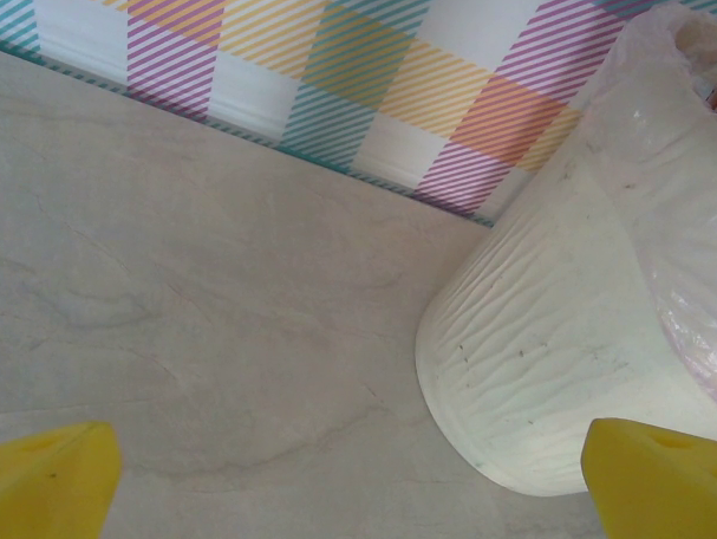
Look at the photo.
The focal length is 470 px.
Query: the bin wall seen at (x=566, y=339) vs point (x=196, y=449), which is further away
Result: Point (x=196, y=449).
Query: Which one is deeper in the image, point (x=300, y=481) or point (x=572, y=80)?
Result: Point (x=572, y=80).
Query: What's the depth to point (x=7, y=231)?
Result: 35.6cm.
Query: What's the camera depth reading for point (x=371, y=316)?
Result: 44.6cm.
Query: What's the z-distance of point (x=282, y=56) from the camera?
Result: 45.9cm.
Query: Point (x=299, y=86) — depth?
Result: 48.3cm.
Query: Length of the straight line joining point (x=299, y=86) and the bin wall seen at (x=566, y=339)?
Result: 36.4cm.
